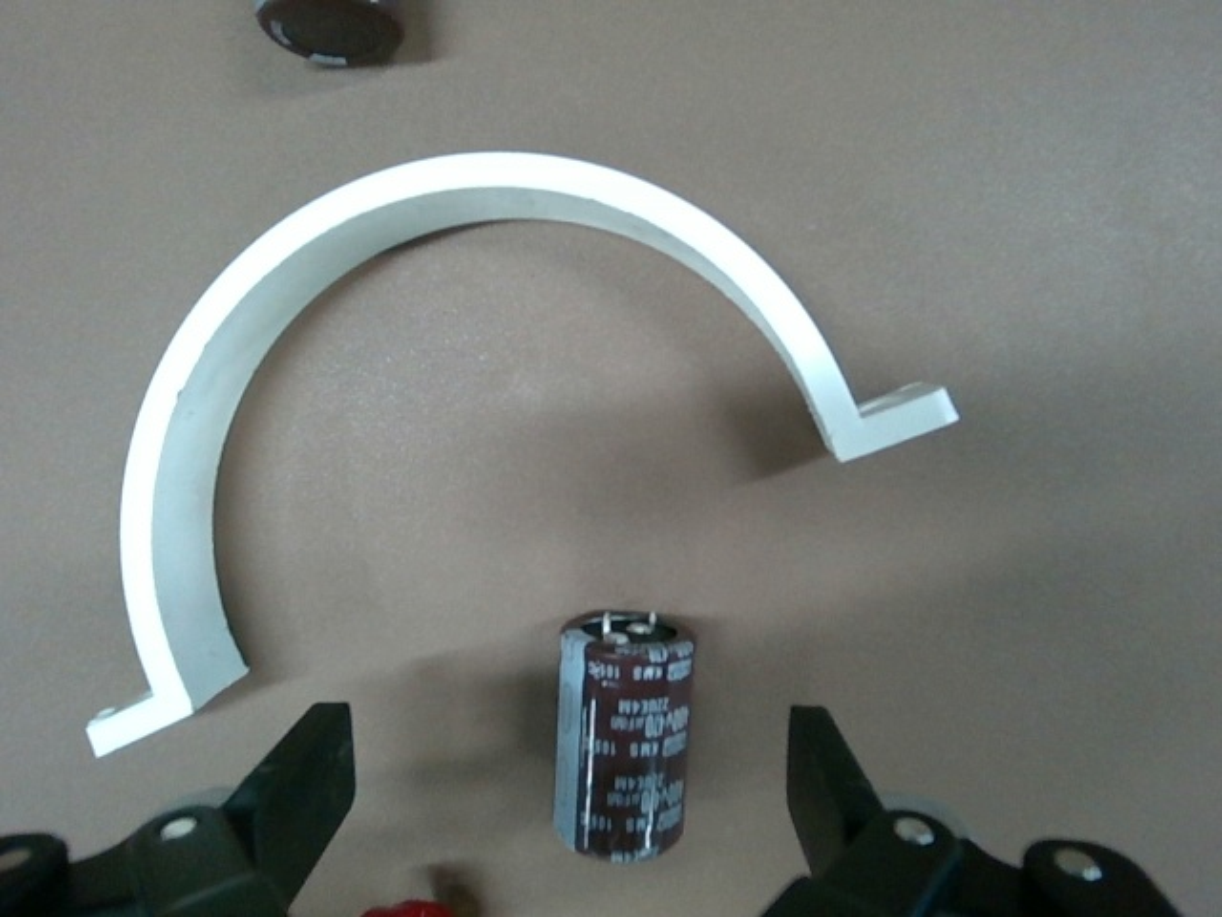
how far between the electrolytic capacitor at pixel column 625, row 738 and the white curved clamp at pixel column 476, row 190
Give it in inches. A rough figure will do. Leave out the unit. 5
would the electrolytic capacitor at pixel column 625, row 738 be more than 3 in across no
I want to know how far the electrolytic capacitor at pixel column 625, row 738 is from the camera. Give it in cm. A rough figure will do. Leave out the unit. 15
